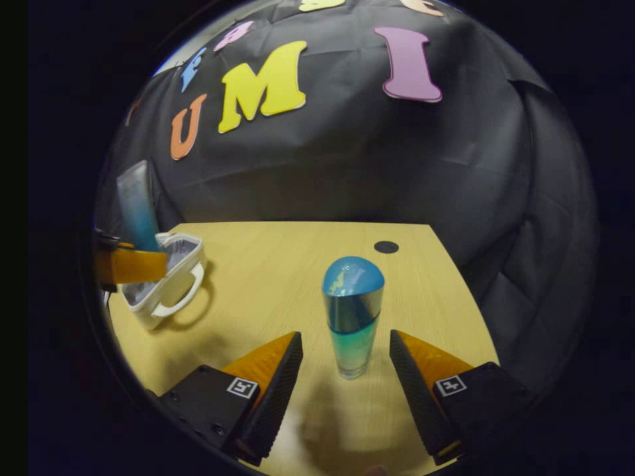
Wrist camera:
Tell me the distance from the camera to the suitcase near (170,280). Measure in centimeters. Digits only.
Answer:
33.8
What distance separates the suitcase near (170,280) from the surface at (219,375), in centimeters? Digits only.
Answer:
35.6
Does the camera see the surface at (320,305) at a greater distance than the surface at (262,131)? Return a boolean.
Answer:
false
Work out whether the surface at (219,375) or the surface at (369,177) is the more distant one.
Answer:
surface at (369,177)
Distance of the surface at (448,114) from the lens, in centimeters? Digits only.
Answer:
44.7
